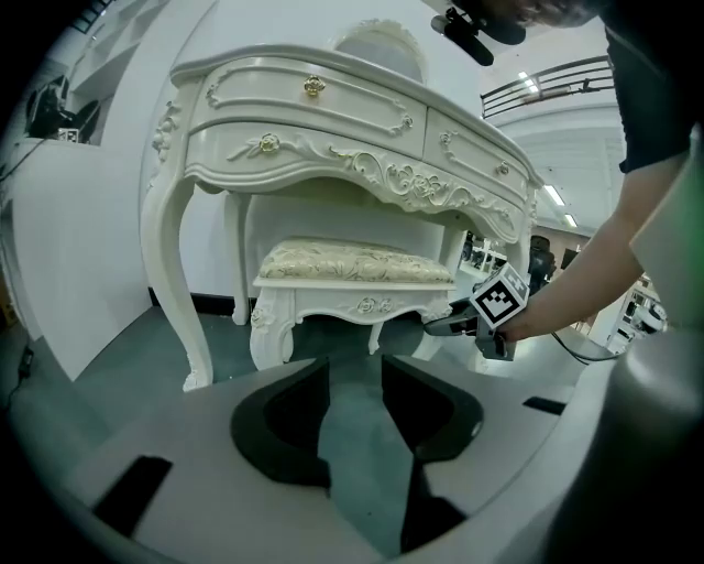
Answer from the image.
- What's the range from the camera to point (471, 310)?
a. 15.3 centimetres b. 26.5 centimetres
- b. 26.5 centimetres
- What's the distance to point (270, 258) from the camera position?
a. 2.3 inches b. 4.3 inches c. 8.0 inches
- c. 8.0 inches
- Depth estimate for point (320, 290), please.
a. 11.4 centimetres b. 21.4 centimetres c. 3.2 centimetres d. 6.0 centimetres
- b. 21.4 centimetres
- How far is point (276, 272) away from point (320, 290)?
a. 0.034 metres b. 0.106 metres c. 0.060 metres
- c. 0.060 metres
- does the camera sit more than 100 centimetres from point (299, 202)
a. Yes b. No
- b. No
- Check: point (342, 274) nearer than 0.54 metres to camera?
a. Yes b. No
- a. Yes
